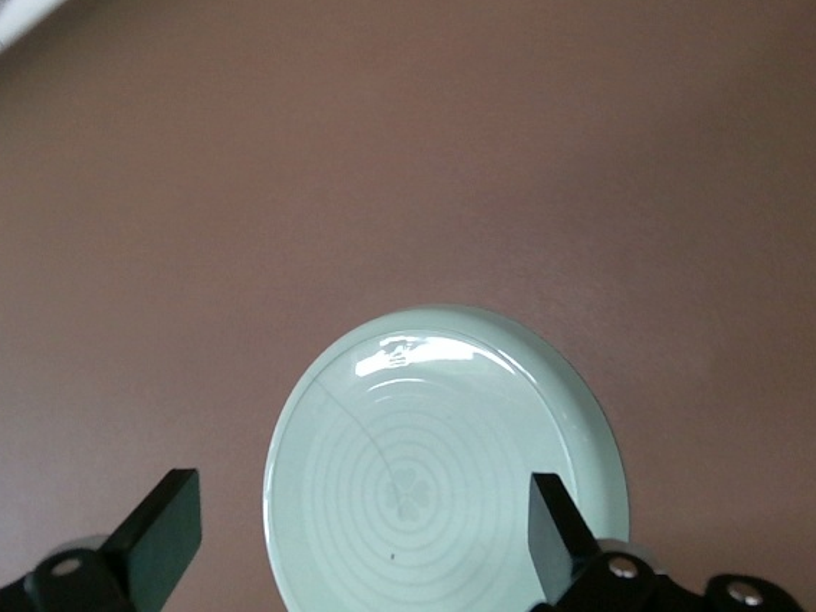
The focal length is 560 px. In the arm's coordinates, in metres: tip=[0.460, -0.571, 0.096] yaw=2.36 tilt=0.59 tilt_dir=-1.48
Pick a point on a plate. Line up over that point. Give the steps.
Plate: at (416, 428)
Spot straight below the gripper: (468, 465)
Error right in the image ≈ -0.024 m
Error up in the image ≈ 0.016 m
Image right, in the arm's axes = (cos(yaw), sin(yaw)) = (cos(2.36), sin(2.36)) = (-0.710, 0.704)
Image up, in the arm's axes = (-sin(yaw), cos(yaw)) = (-0.704, -0.710)
Move = error right × image right + error up × image up = -0.024 × (-0.710, 0.704) + 0.016 × (-0.704, -0.710) = (0.006, -0.028) m
Target = tip + move = (0.460, -0.571) + (0.006, -0.028) = (0.466, -0.599) m
Length of the move = √(0.006² + (-0.028)²) = 0.029 m
Lined up before the move (within 0.02 m)? 0.029 ≥ 0.02, so no
